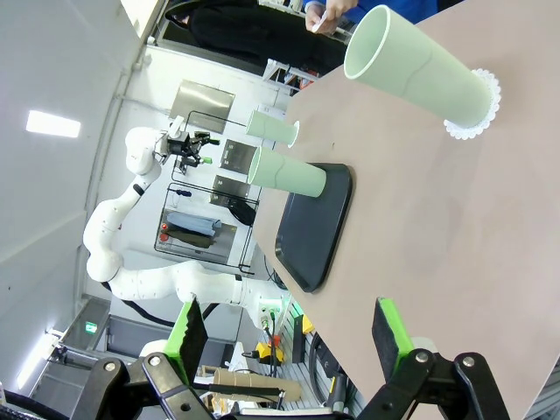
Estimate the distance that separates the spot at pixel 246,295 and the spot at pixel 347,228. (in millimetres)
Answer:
654
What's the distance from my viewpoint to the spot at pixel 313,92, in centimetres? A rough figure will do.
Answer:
95
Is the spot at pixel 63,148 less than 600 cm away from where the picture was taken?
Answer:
Yep.
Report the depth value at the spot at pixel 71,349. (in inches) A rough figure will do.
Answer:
118
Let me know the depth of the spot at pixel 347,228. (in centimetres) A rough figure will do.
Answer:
55
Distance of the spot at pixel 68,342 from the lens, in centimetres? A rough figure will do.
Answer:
341
